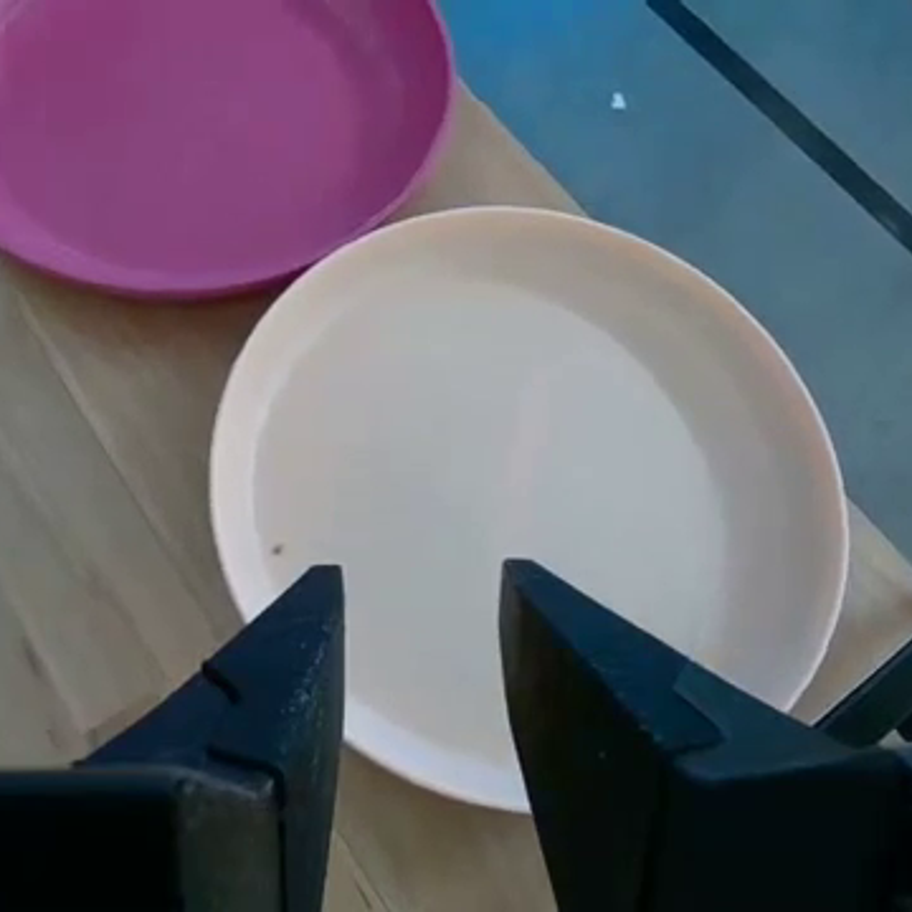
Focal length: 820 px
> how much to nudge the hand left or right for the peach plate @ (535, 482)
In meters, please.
0.052 to the right
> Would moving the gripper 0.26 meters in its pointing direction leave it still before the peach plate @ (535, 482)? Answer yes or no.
no
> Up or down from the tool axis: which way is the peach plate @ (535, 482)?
down
